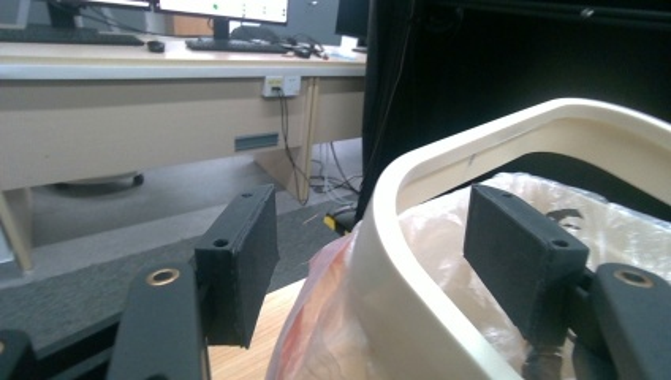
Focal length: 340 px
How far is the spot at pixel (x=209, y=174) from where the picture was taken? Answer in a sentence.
The distance from the camera to the spot at pixel (x=209, y=174) comes out to 6.4 feet.

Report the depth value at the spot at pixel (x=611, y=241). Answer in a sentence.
The spot at pixel (x=611, y=241) appears at a camera distance of 0.6 feet.

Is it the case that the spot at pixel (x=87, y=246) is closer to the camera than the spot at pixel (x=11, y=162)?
no

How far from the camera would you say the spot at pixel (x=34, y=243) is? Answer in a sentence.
From the lens, the spot at pixel (x=34, y=243) is about 4.4 feet away.

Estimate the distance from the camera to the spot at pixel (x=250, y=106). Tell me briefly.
The depth of the spot at pixel (x=250, y=106) is 4.7 feet.

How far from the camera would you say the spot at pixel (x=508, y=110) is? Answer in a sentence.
Looking through the camera, the spot at pixel (x=508, y=110) is about 4.1 feet away.

